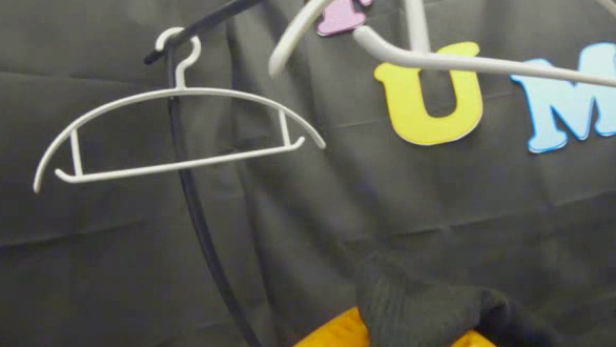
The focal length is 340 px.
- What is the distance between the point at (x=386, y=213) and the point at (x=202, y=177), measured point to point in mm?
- Roughly 549 millimeters
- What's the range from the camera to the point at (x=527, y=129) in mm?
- Roughly 758 millimeters
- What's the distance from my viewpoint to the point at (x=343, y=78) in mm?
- Roughly 995 millimeters
